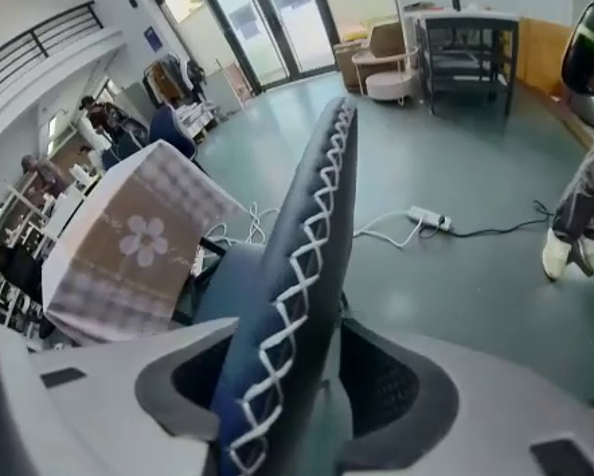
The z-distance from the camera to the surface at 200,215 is 86.9 cm.
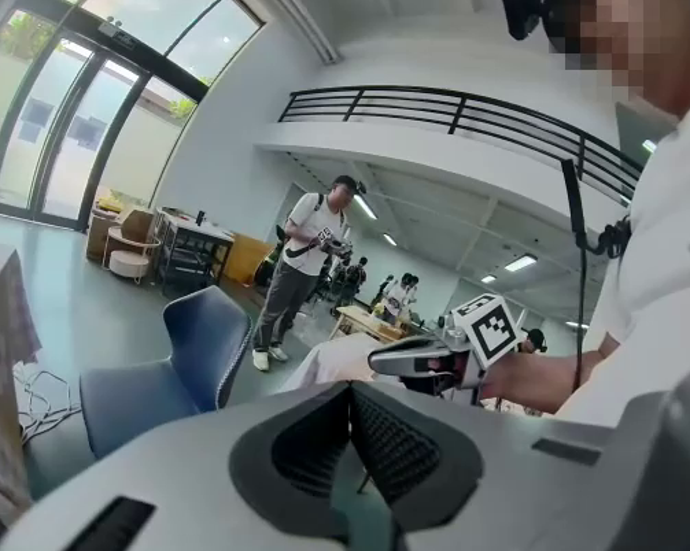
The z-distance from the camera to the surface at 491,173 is 169.0 cm.
